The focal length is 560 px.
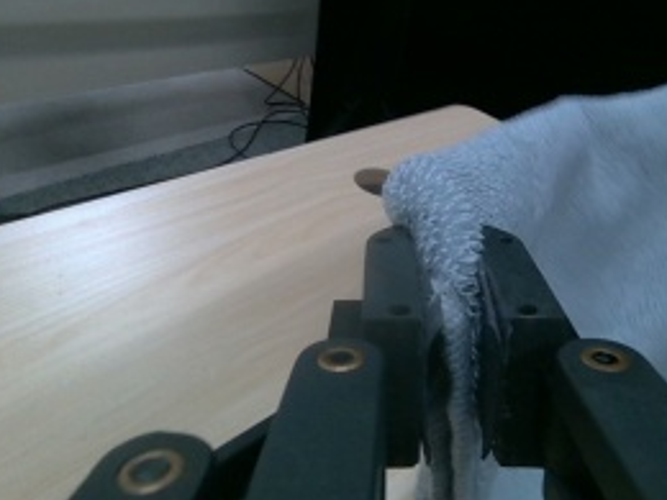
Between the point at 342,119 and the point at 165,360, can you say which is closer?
the point at 165,360

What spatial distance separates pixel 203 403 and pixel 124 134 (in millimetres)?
1652

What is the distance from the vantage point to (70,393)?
0.939 feet

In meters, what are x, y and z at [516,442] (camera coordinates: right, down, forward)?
(0.026, 0.027, 0.077)

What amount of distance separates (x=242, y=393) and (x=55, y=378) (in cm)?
9.2

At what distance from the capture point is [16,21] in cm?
129.0

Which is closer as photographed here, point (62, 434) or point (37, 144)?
point (62, 434)

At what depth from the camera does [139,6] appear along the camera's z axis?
1472mm

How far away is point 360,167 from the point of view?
0.51 metres

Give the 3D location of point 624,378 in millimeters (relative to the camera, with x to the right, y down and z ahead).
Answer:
(35, 15, 63)

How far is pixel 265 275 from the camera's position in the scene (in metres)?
0.38

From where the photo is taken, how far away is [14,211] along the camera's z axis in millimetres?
1405

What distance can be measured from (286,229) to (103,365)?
0.536ft

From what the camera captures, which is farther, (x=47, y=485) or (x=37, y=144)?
(x=37, y=144)

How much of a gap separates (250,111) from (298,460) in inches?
83.20

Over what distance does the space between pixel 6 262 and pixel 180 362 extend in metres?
0.13

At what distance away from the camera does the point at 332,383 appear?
6.7 cm

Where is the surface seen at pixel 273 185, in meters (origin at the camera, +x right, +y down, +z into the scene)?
(-0.048, -0.053, 0.464)

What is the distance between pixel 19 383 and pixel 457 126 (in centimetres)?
49.7

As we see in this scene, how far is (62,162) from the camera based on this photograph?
5.239 feet

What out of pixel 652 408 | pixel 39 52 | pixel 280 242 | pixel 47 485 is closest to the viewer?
pixel 652 408

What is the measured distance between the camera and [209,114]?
1.99 meters

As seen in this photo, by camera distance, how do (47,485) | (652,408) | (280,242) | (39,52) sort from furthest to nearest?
(39,52) → (280,242) → (47,485) → (652,408)
